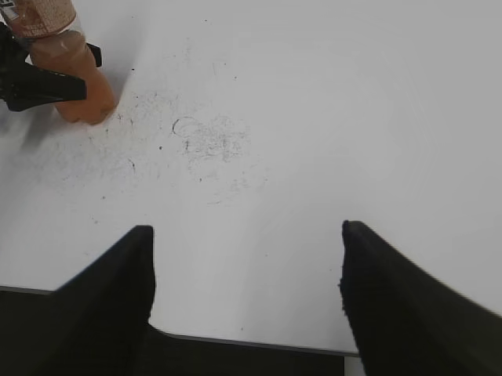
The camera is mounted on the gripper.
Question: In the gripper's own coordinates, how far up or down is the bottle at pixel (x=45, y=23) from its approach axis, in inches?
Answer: 2.1 in up

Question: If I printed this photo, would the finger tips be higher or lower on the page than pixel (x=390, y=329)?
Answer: higher

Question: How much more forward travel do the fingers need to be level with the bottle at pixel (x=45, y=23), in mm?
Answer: 263 mm

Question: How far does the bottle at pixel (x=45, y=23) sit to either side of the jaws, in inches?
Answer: 6.7 in to the left

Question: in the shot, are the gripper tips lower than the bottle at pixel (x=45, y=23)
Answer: yes

